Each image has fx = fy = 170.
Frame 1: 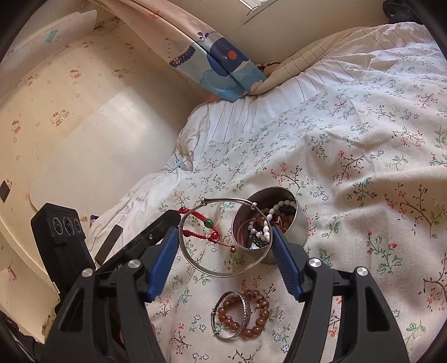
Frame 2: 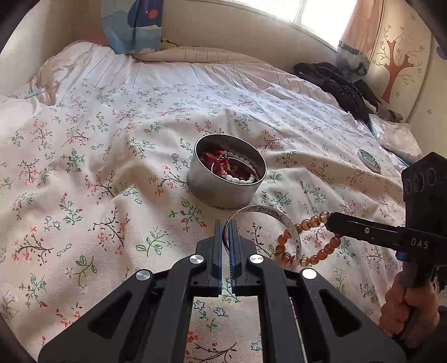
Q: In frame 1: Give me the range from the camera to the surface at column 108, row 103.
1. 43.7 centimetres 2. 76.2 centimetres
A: 2
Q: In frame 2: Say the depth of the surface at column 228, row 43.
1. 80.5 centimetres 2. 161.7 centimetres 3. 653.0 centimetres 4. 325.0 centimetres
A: 1
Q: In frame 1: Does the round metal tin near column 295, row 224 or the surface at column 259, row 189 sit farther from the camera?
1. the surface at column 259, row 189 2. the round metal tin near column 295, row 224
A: 1
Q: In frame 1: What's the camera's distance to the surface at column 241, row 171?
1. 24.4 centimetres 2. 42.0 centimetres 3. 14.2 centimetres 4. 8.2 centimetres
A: 2
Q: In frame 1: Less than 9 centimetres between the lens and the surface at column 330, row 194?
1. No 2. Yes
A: 1
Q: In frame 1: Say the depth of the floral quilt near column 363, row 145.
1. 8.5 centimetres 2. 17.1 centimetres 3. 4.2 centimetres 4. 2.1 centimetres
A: 2
